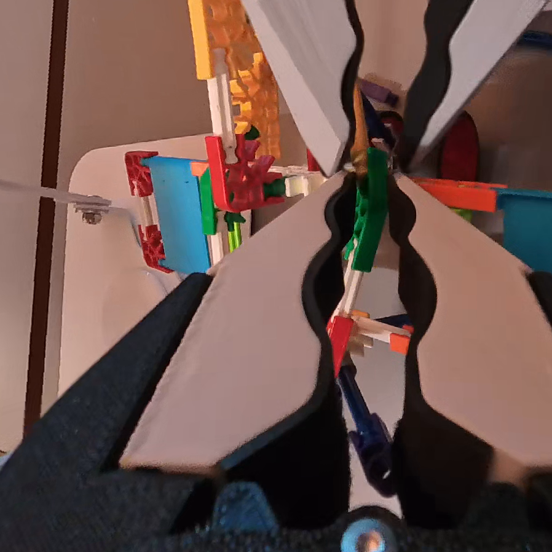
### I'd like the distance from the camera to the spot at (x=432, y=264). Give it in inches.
3.7 inches

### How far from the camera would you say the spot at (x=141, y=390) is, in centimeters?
8.0 centimeters

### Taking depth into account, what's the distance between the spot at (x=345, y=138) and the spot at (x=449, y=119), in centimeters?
2.9 centimeters

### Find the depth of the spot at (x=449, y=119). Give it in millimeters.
124 millimeters

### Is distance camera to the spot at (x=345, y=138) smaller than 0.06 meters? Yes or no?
no

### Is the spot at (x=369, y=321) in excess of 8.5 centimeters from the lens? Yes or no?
yes

